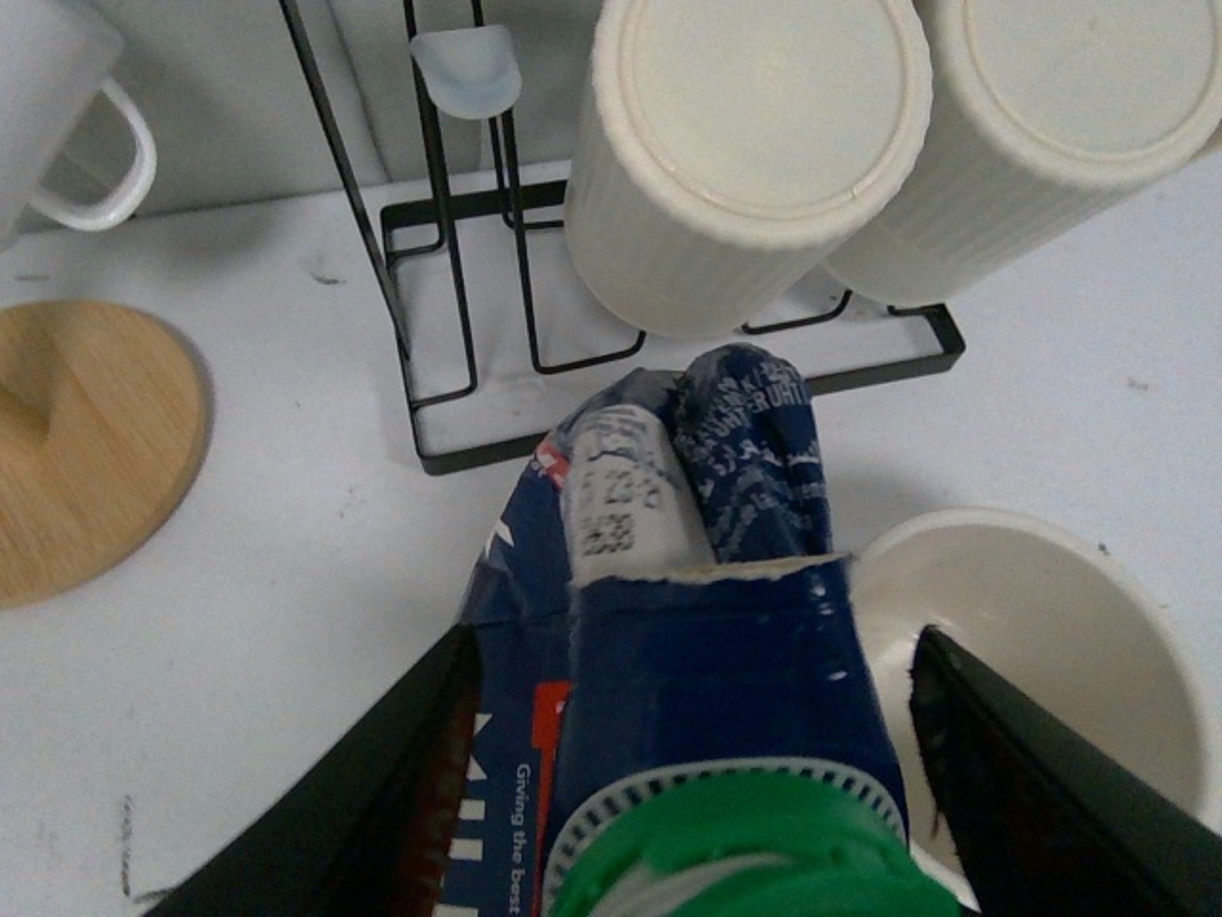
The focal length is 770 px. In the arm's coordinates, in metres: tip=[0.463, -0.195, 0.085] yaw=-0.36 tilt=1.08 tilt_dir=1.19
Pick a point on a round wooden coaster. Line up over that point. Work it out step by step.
Round wooden coaster: pixel (77, 451)
Going straight down, the gripper lands at: (677, 630)
Error right in the picture ≈ -0.193 m
Error up in the picture ≈ 0.110 m
Picture right, in the arm's axes = (cos(yaw), sin(yaw)) = (cos(-0.36), sin(-0.36)) = (0.936, -0.352)
Picture up, in the arm's axes = (-sin(yaw), cos(yaw)) = (0.352, 0.936)
Move = error right × picture right + error up × picture up = -0.193 × (0.936, -0.352) + 0.110 × (0.352, 0.936) = (-0.142, 0.171) m
Goal = tip + move = (0.463, -0.195) + (-0.142, 0.171) = (0.321, -0.024) m
Length of the move = √((-0.142)² + 0.171²) = 0.222 m
Lined up to begin with (within 0.02 m)? 0.222 ≥ 0.02, so no
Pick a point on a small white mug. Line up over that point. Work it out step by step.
Small white mug: pixel (58, 96)
Going straight down, the gripper lands at: (677, 630)
Error right in the picture ≈ -0.148 m
Error up in the picture ≈ 0.142 m
Picture right, in the arm's axes = (cos(yaw), sin(yaw)) = (cos(-0.36), sin(-0.36)) = (0.936, -0.352)
Picture up, in the arm's axes = (-sin(yaw), cos(yaw)) = (0.352, 0.936)
Move = error right × picture right + error up × picture up = -0.148 × (0.936, -0.352) + 0.142 × (0.352, 0.936) = (-0.089, 0.185) m
Goal = tip + move = (0.463, -0.195) + (-0.089, 0.185) = (0.374, -0.010) m
Length of the move = √((-0.089)² + 0.185²) = 0.205 m
Lined up to begin with (within 0.02 m)? 0.205 ≥ 0.02, so no
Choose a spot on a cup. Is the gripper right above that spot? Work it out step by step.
Cup: pixel (1032, 631)
Going straight down, the gripper lands at: (677, 630)
Error right in the picture ≈ 0.121 m
Error up in the picture ≈ 0.042 m
Picture right, in the arm's axes = (cos(yaw), sin(yaw)) = (cos(-0.36), sin(-0.36)) = (0.936, -0.352)
Picture up, in the arm's axes = (-sin(yaw), cos(yaw)) = (0.352, 0.936)
Move = error right × picture right + error up × picture up = 0.121 × (0.936, -0.352) + 0.042 × (0.352, 0.936) = (0.128, -0.003) m
Goal = tip + move = (0.463, -0.195) + (0.128, -0.003) = (0.591, -0.198) m
Length of the move = √(0.128² + (-0.003)²) = 0.128 m
Lined up (within 0.02 m)? 0.128 ≥ 0.02, so no
